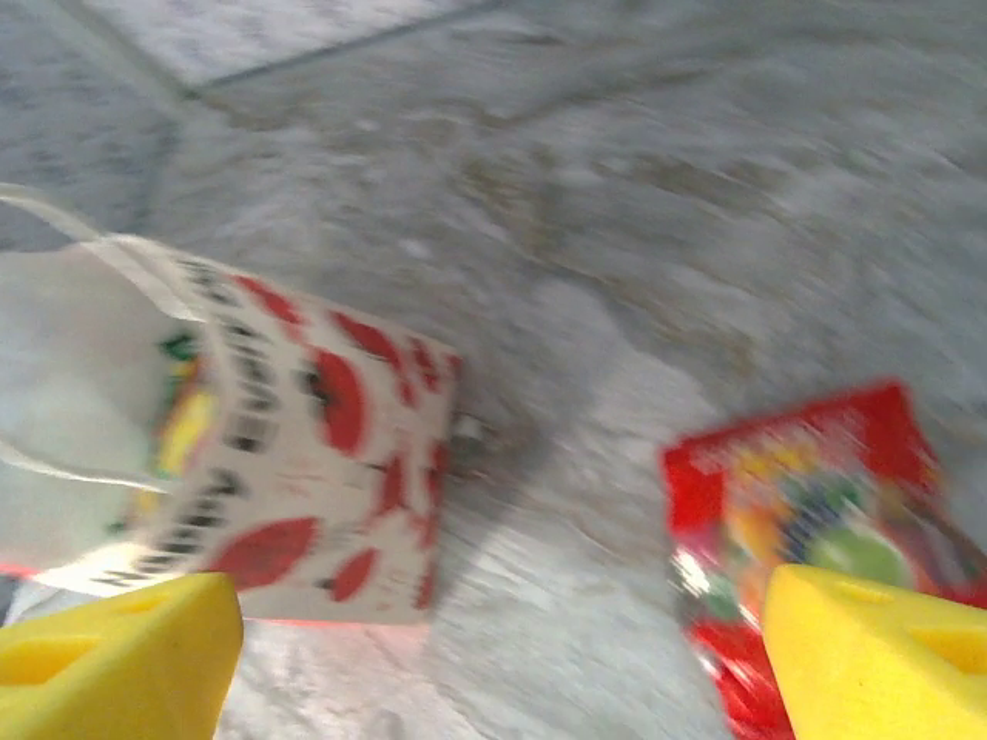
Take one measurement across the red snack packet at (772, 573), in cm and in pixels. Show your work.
Real span ≈ 13.8 cm
Endpoints: (682, 616), (940, 495)
Span in pixels = √((940 - 682)² + (616 - 495)²) = 285 px
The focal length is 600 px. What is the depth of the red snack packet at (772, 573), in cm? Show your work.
Depth = focal length × real span / span in pixels = 600 × 13.8 / 285 = 29.1 cm
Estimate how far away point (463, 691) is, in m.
0.395
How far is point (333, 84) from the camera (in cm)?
67.0
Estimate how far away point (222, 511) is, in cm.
23.3
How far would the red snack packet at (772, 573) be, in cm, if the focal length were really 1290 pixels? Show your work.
Depth = focal length × real span / span in pixels = 1290 × 13.8 / 285 = 62.5 cm
